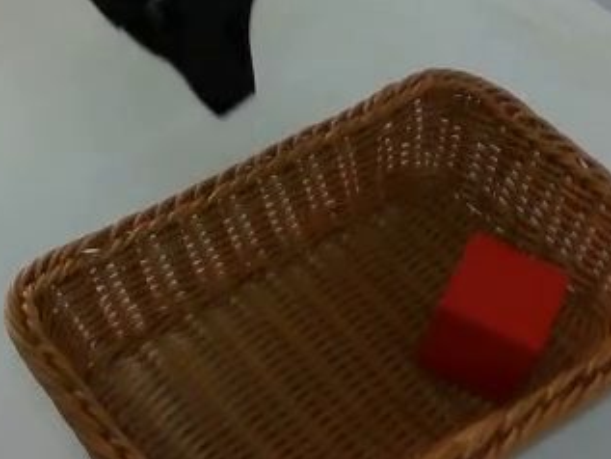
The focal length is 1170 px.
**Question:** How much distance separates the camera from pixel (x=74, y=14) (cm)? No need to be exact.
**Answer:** 74 centimetres

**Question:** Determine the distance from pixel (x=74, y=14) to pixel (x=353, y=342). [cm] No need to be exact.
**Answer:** 30 centimetres

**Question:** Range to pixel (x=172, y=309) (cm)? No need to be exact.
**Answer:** 57 centimetres

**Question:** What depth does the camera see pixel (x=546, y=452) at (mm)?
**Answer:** 563 millimetres

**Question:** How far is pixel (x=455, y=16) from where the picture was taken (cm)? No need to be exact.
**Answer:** 79 centimetres

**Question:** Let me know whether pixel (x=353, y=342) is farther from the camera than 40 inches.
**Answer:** No

